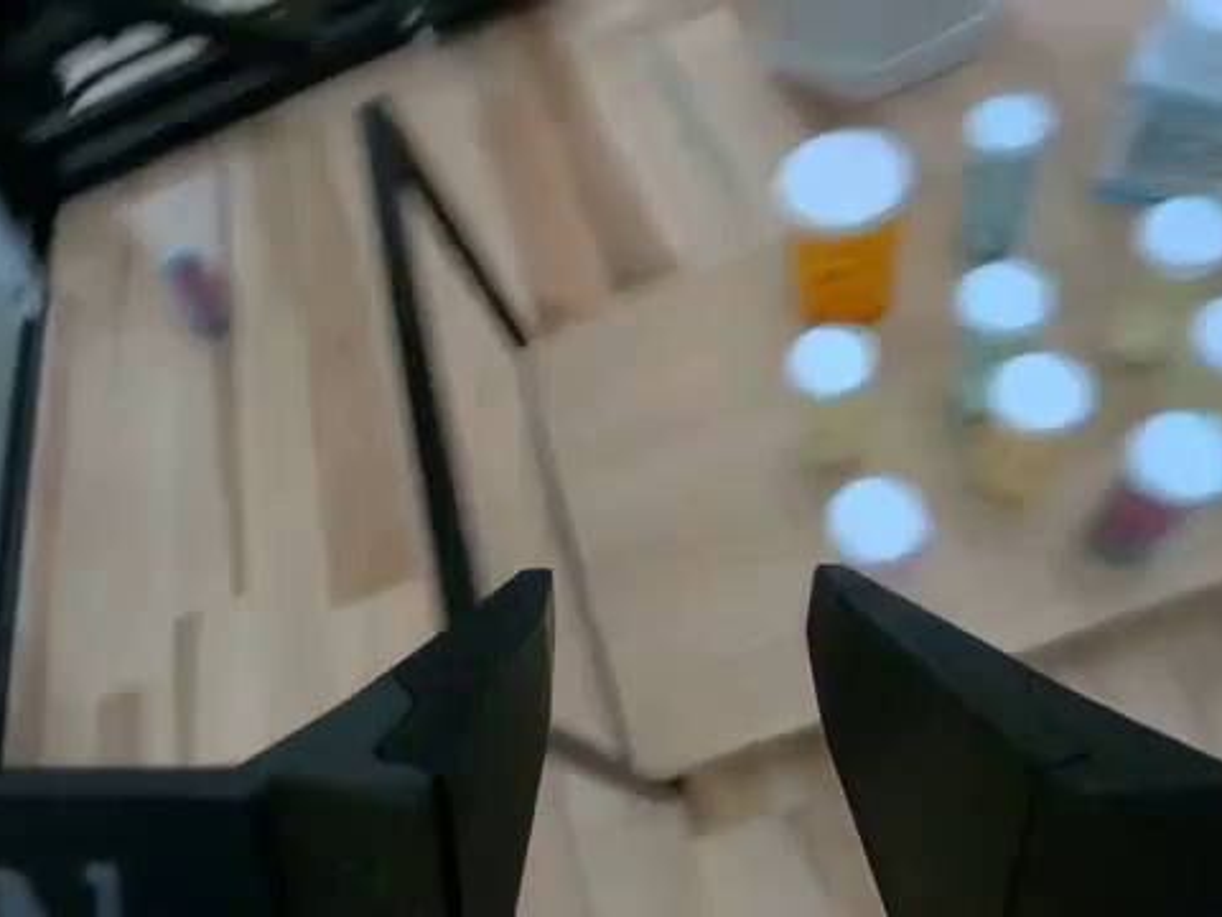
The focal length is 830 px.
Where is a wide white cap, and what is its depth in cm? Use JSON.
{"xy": [841, 187], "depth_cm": 28.6}
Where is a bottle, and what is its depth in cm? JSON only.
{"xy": [1220, 64], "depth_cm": 26.3}
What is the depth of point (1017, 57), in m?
0.436
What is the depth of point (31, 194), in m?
0.607
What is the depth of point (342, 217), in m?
0.524
